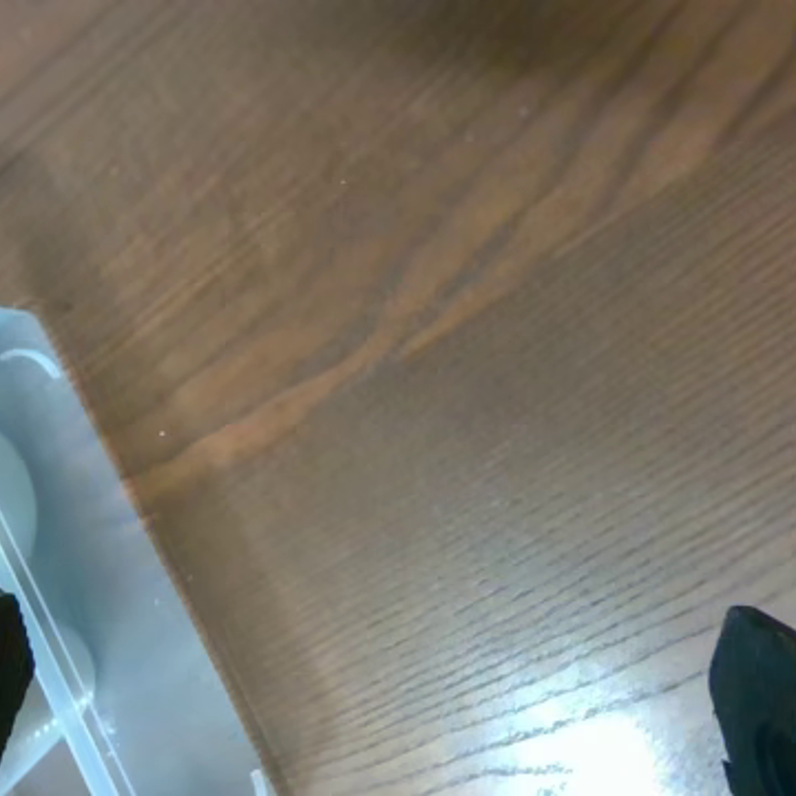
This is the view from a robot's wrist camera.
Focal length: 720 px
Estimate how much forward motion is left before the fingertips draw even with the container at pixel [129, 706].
19.1 cm from the fingertips.
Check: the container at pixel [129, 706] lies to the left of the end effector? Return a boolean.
true
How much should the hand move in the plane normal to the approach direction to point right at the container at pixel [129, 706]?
Move 11.9 cm left and 22.3 cm down.
